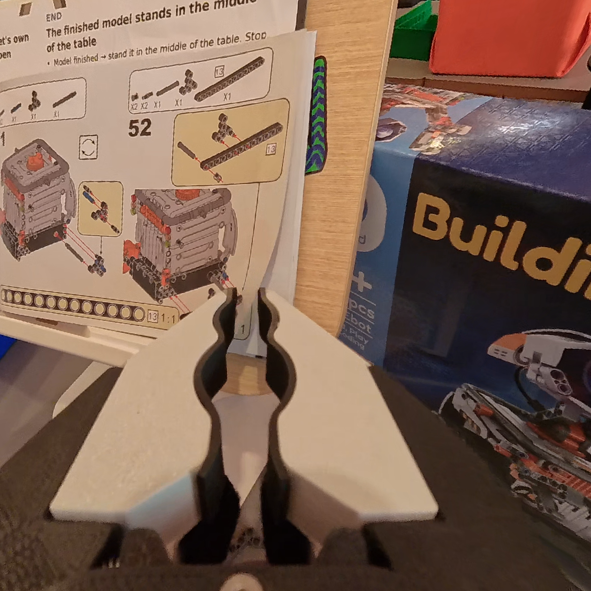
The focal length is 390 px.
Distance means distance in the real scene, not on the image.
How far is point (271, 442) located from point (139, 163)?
0.155 meters

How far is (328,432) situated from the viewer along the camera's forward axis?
0.077 m

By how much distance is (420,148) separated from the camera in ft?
0.524

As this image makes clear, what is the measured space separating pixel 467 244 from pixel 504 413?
0.288 ft

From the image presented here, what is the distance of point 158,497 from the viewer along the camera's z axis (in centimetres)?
6.0

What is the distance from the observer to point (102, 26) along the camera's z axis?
188mm

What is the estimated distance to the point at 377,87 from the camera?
15.8cm

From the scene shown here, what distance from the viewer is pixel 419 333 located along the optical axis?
8.08 inches

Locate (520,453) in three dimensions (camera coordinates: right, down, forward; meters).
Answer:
(0.108, 0.079, 0.200)

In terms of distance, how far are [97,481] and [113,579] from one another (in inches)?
0.77

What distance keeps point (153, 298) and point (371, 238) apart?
0.351 feet

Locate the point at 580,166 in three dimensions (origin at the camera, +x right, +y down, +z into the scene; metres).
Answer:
(0.087, -0.038, 0.139)

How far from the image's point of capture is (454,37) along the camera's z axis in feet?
4.587

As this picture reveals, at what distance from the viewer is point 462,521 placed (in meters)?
0.063

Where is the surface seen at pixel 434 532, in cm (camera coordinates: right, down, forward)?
(2.1, 3.8, 6.1)

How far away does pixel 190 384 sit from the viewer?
8.5 centimetres

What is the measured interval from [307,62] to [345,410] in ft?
0.444
